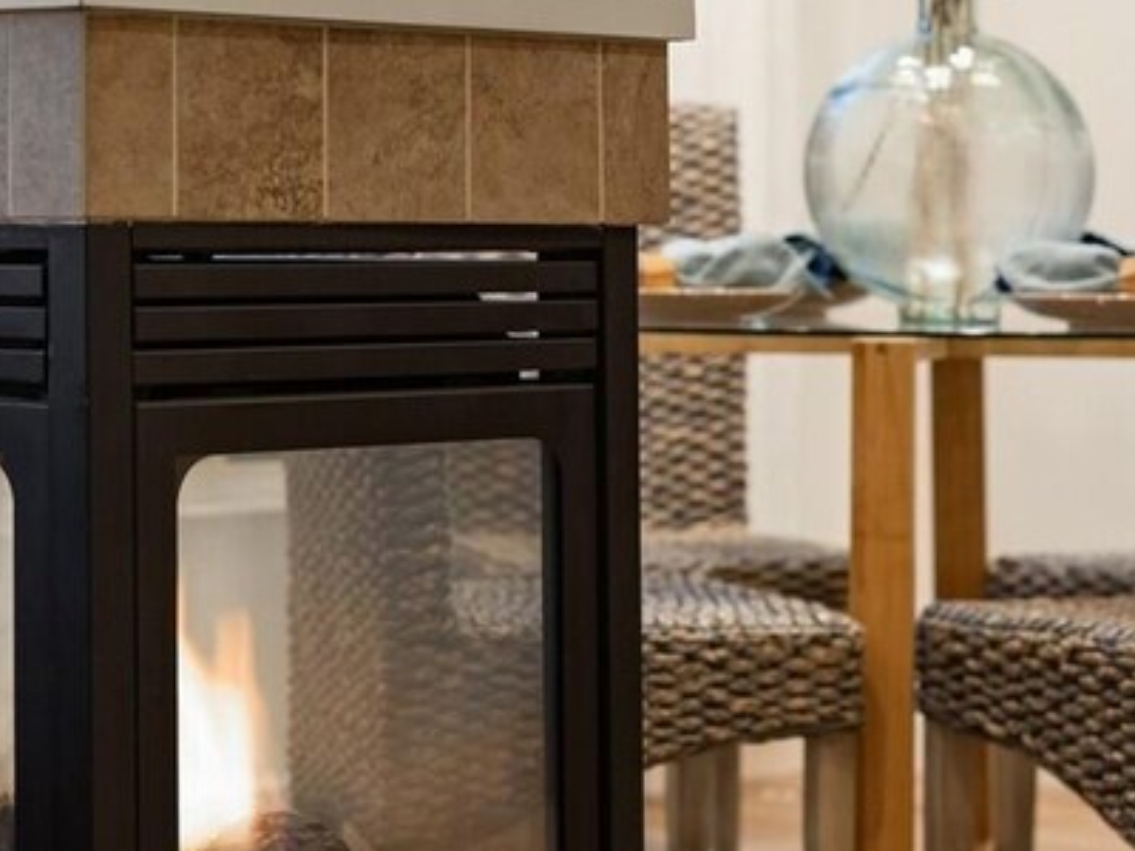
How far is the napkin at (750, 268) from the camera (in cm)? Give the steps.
Edge pixels: (660, 259), (836, 264)
Real span ≈ 19.9 cm
Span in the image = √((836 - 660)² + (264 - 259)²) = 176 px
Focal length ≈ 3490 px
Depth = focal length × real span / span in the image = 3490 × 19.9 / 176 = 394.6 cm
